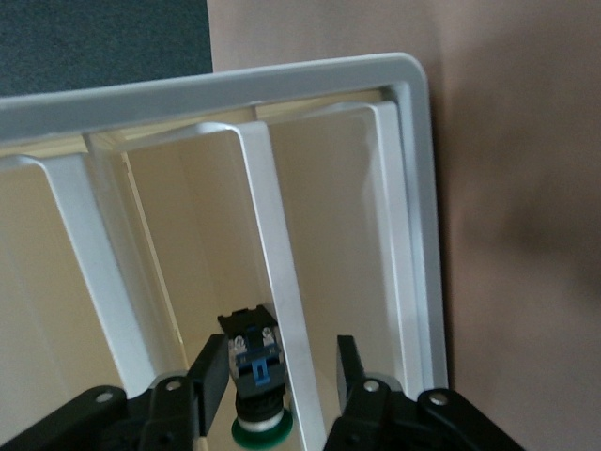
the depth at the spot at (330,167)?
Depth: 24.6 cm.

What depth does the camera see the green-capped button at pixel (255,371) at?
Roughly 18.8 cm from the viewpoint.

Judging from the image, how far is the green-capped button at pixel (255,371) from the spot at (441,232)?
Somewhere around 12.3 cm.

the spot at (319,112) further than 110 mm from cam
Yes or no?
Yes

